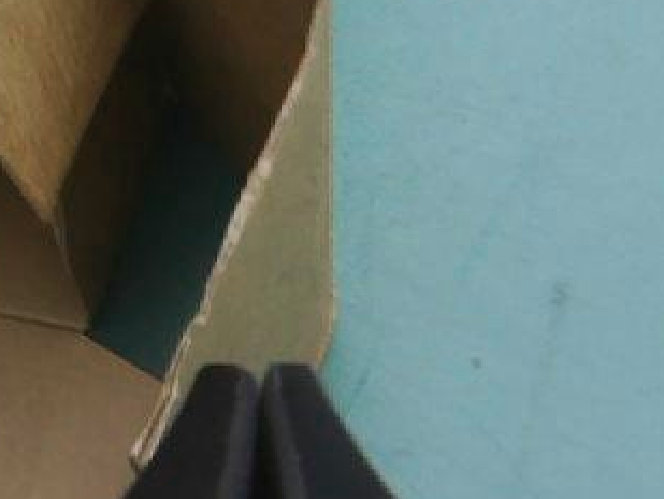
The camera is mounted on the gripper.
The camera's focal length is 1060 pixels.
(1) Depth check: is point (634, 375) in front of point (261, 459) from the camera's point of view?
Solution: No.
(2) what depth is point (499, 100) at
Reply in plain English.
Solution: Relative to the camera, point (499, 100) sits at a depth of 15.6 inches.
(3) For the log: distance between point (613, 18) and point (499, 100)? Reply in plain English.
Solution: The actual distance between point (613, 18) and point (499, 100) is close to 2.3 inches.
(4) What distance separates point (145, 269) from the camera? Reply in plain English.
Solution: The distance from the camera to point (145, 269) is 14.3 inches.
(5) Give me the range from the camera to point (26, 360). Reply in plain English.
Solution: The distance between the lens and point (26, 360) is 13.6 inches.
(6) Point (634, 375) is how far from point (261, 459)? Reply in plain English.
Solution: Point (634, 375) lies at a distance from point (261, 459) of about 10.8 inches.
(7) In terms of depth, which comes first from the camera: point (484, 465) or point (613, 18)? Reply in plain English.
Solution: Checking point (484, 465) against point (613, 18), the one with less depth is point (484, 465).
